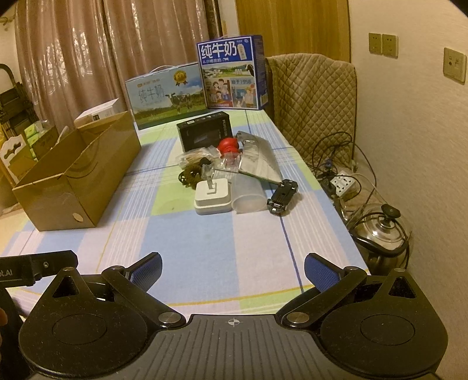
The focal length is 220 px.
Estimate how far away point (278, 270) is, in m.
0.261
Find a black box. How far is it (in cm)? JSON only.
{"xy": [205, 131], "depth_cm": 50.3}
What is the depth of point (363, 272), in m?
0.077
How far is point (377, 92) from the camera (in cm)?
65.1
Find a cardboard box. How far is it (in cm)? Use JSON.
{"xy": [69, 189], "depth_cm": 30.0}
